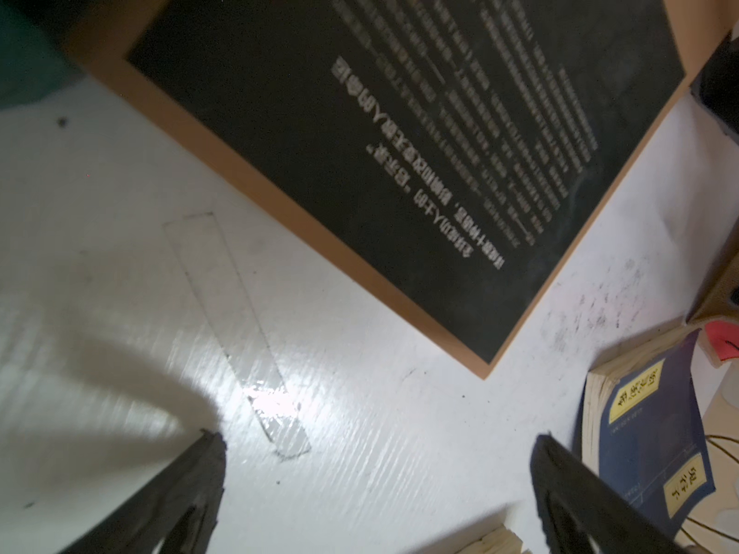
Operator: camera to the book at pixel x=392, y=143 distance pls
Robot: 3.4 inches.
Operator: Which is at less depth: pixel x=257, y=317 or pixel x=692, y=137?
Robot: Pixel x=257, y=317.
Operator: Estimate the camera's range to pixel x=665, y=75.
Robot: 5.2 inches.
Operator: Camera-to-pixel x=396, y=455 range?
Robot: 5.8 inches.
Operator: In the actual world, the book at pixel x=392, y=143 is how far from pixel x=705, y=330?
Robot: 17.7 inches.
Operator: How far does pixel x=109, y=458 lie from the point of view of this shot?
Robot: 3.5 inches.
